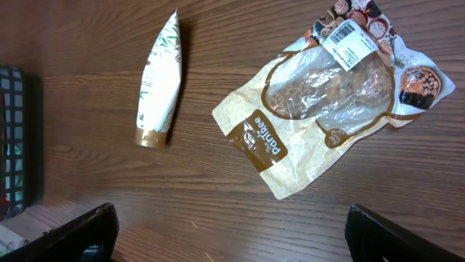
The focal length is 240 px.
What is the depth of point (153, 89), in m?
0.365
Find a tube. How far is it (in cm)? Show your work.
Position in the image: (160, 84)
Endpoints: (151, 147), (170, 18)
Size in the image = √((170 − 151)² + (147 − 18)²) = 130 px
Real size ≈ 19.8 cm
Distance from the camera = focal length × real size ÷ size in the image = 240 × 19.8 ÷ 130 = 36.6 cm
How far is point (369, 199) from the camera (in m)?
0.265
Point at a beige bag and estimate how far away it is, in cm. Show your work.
Position in the image: (347, 83)
Endpoints: (253, 163), (402, 40)
Size in the image = √((402 − 253)² + (163 − 40)²) = 193 px
Real size ≈ 20.9 cm
Distance from the camera = focal length × real size ÷ size in the image = 240 × 20.9 ÷ 193 = 26.0 cm
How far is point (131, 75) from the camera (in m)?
0.443
